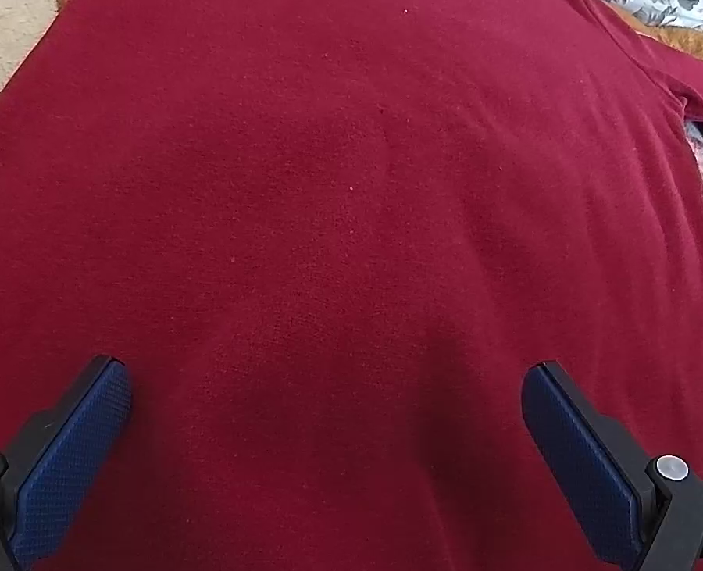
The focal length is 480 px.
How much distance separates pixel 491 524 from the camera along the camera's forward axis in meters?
0.121

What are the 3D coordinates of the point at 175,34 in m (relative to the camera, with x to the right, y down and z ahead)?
(-0.066, -0.094, 0.155)

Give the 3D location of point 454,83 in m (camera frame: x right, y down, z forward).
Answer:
(0.045, -0.086, 0.191)

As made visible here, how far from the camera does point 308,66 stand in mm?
167

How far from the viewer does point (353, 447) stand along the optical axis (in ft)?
0.385

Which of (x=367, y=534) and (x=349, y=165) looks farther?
(x=349, y=165)

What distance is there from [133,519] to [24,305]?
0.201 ft

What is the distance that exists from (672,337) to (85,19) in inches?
10.99

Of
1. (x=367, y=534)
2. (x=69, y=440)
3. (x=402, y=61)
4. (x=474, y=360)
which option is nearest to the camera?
(x=69, y=440)

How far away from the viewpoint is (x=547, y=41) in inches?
9.93

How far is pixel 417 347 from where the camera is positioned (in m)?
0.132

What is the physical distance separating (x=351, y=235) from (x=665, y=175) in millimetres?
203

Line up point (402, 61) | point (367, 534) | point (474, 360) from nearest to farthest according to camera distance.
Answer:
1. point (367, 534)
2. point (474, 360)
3. point (402, 61)

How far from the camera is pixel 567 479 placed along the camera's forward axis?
91 millimetres

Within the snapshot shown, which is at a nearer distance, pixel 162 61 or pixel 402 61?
pixel 162 61

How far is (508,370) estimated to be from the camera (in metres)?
0.140

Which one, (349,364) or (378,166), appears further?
(378,166)

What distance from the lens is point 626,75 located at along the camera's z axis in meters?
0.267

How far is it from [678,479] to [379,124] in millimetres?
142

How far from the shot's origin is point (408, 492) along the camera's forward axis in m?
0.118

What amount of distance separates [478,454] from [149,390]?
89mm

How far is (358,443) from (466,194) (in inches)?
3.62

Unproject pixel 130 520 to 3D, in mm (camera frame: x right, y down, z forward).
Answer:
(-50, 56, 94)
